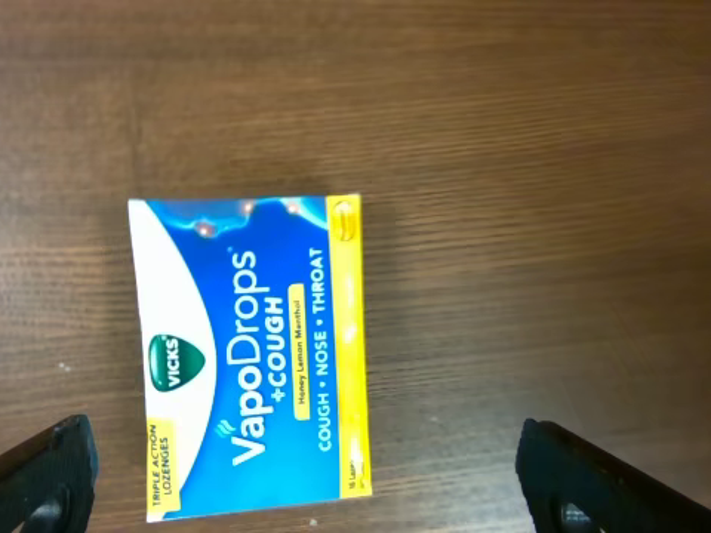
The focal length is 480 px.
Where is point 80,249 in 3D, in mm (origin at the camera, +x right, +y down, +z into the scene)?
(-107, -7, 180)

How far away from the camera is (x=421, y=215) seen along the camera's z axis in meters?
0.211

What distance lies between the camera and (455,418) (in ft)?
0.704

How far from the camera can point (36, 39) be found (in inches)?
6.92

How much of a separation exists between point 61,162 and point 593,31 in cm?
24.1

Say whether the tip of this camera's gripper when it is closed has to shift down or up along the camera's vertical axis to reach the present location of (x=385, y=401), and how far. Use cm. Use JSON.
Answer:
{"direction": "down", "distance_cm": 2.4}

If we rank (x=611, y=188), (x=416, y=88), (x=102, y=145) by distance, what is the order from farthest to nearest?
(x=611, y=188)
(x=416, y=88)
(x=102, y=145)

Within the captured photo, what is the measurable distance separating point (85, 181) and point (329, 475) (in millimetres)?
145

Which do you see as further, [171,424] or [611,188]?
[611,188]

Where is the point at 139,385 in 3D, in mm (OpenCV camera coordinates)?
(-86, 47, 185)

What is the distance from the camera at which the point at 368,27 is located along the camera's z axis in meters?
0.206

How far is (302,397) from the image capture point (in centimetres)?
16.7

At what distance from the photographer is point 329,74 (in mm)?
202

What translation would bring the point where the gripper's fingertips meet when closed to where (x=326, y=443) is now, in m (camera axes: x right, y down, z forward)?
(-0.003, 0.028, 0.076)

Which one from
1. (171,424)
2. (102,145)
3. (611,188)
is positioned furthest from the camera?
(611,188)

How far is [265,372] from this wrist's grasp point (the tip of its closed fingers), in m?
0.073

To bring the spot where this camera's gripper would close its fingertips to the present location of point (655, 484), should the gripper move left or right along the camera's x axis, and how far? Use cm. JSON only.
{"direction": "right", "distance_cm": 4.9}

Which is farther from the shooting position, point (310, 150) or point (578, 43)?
point (578, 43)

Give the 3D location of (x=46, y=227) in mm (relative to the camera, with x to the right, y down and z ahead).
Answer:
(-120, -15, 177)

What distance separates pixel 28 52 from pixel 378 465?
0.717 ft

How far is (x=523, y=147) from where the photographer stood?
22.2cm

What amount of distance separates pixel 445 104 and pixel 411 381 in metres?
0.122

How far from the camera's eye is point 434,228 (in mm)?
212

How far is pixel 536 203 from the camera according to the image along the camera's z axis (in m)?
0.224

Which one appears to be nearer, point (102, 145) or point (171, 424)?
point (171, 424)

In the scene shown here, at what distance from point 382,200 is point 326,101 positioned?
0.048 m

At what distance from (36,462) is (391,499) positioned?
0.168 metres
